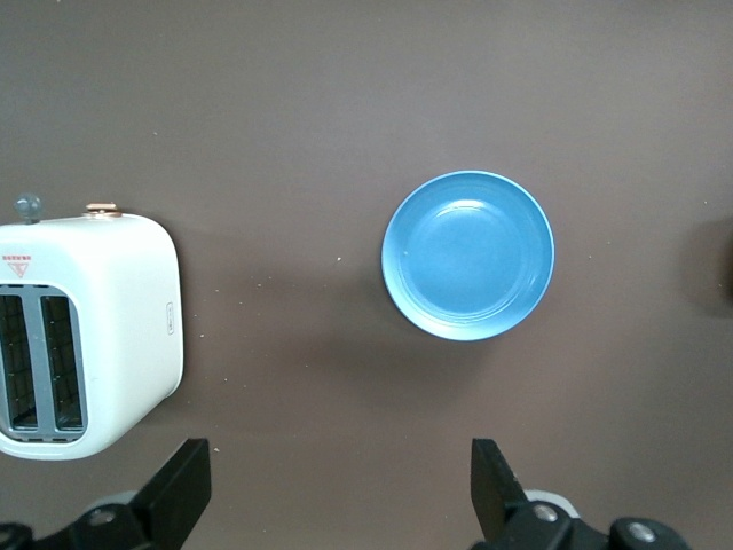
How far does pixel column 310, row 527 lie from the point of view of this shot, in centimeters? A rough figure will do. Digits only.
61
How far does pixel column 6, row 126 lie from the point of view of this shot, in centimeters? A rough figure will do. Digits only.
52
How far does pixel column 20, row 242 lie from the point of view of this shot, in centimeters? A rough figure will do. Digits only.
37
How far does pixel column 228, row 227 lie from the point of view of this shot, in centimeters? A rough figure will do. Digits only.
53
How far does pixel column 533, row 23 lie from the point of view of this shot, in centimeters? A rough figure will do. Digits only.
49
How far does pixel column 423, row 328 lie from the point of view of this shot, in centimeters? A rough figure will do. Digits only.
53
